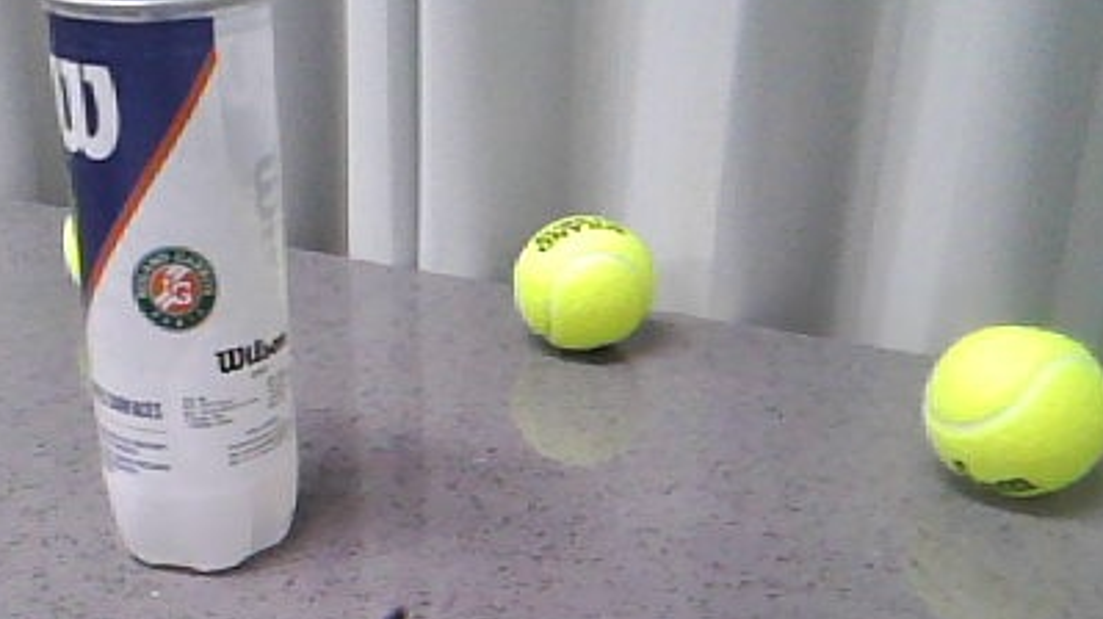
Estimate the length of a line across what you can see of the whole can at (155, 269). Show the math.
True size ≈ 6.9 cm
Edges: (82, 277), (285, 257)
Size in pixels = √((285 - 82)² + (277 - 257)²) = 204 px
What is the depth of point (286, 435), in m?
0.501
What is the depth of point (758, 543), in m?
0.520
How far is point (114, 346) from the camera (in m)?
0.464
